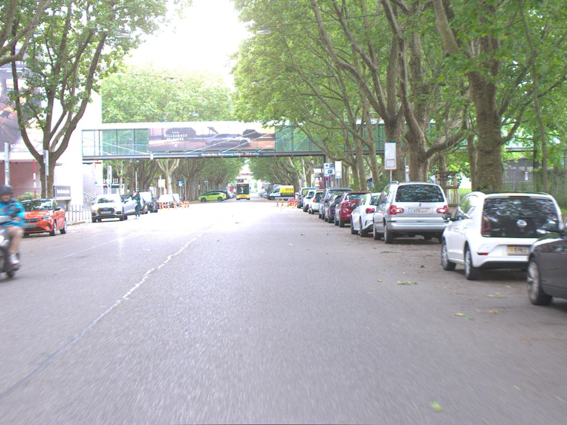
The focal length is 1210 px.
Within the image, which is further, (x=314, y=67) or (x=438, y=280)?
(x=314, y=67)

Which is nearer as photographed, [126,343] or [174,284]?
[126,343]

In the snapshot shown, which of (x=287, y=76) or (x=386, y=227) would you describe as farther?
(x=287, y=76)

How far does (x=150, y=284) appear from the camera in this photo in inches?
734

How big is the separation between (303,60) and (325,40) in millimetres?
2050

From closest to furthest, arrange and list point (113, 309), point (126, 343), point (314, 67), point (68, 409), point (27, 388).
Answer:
point (68, 409) → point (27, 388) → point (126, 343) → point (113, 309) → point (314, 67)

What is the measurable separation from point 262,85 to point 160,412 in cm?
6949

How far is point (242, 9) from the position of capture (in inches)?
2397

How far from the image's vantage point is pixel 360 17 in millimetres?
71397

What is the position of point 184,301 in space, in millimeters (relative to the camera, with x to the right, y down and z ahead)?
(-1301, 1161, 15957)

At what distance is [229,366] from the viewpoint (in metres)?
10.2

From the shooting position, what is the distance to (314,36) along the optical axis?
7250cm

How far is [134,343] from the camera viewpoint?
38.2 feet

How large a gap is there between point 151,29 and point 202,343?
166ft

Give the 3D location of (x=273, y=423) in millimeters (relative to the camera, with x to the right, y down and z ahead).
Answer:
(-62, 1337, 7738)

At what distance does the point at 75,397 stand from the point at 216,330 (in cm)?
410

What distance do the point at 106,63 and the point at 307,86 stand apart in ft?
53.4

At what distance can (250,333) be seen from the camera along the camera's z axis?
40.8 ft

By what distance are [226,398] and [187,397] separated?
29cm

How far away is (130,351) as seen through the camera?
11.1m

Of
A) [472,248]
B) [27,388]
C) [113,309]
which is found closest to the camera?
[27,388]

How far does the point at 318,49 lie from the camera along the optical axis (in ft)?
249

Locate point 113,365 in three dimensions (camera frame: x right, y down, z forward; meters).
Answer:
(-1.44, 1.29, 10.29)
